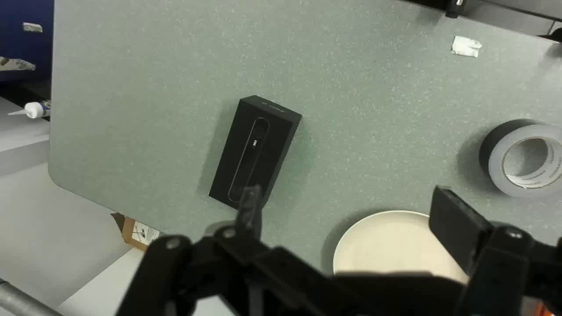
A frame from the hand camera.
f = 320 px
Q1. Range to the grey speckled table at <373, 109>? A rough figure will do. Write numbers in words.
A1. fifty-seven centimetres

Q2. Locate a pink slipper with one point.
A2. not visible

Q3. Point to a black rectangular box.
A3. <255, 149>

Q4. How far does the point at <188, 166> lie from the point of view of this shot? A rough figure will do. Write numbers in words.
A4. seventy-one centimetres

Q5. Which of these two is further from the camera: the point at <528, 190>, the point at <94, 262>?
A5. the point at <94, 262>

